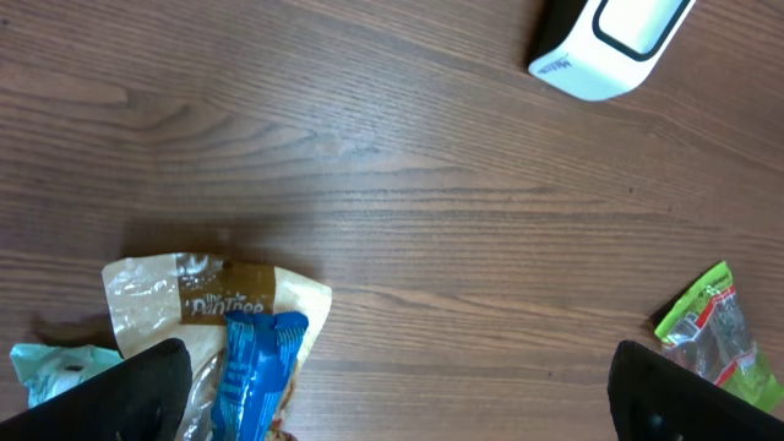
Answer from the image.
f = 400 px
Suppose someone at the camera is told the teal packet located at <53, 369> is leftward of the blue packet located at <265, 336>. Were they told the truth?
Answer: yes
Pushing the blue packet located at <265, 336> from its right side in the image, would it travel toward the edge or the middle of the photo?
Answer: the edge
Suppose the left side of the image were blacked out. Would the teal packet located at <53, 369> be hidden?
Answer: yes
